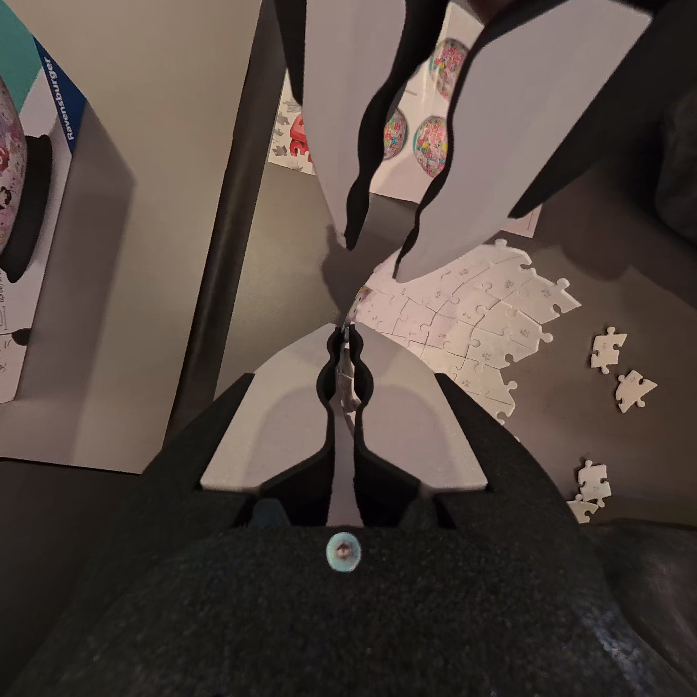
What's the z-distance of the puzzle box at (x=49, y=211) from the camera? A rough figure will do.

Roughly 7 inches

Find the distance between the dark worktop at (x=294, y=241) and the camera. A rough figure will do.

Roughly 8 inches

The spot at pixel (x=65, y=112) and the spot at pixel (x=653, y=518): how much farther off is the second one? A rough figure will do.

Roughly 4 inches

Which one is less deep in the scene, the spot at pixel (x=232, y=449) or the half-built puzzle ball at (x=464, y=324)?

The spot at pixel (x=232, y=449)

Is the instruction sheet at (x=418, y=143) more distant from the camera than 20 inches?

No

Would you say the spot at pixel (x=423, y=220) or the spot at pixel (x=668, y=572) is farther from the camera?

The spot at pixel (x=668, y=572)

